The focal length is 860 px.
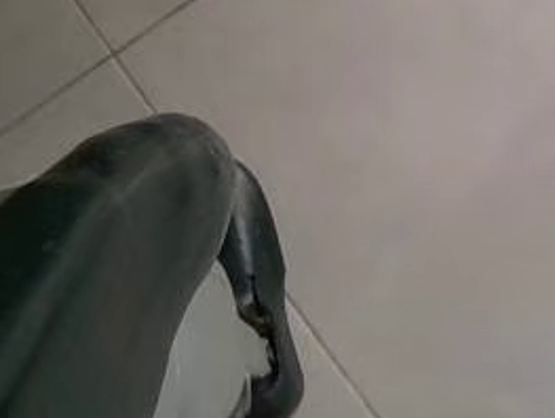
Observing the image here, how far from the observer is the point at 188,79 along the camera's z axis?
64.4cm

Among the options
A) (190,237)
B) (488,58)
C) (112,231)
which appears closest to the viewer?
(112,231)

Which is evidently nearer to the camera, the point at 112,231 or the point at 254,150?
the point at 112,231

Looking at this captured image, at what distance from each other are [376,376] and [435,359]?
4.6 centimetres

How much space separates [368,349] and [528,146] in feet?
0.634

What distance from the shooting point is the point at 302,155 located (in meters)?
0.640

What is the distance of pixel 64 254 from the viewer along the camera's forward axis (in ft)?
0.230

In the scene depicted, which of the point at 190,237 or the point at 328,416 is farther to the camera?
the point at 328,416

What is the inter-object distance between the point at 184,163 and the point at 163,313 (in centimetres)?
1.6

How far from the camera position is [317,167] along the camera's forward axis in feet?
2.098

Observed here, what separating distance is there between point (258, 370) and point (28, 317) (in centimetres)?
56.3

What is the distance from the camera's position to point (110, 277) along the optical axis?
0.247ft

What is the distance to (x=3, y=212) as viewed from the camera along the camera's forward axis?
75mm

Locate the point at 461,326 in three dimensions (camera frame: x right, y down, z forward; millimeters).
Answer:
(138, 88, 639)

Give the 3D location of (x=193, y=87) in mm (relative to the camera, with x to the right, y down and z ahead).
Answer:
(-61, -91, 645)

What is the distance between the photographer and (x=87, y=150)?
8.5cm

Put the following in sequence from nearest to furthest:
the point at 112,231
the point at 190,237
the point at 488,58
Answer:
1. the point at 112,231
2. the point at 190,237
3. the point at 488,58

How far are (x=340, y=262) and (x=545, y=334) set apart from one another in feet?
0.536

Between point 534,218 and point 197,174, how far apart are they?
0.562 metres

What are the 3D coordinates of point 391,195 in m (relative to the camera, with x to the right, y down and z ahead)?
(0.085, -0.010, 0.635)

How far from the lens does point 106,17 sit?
2.121 ft

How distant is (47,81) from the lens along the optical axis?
2.158 feet
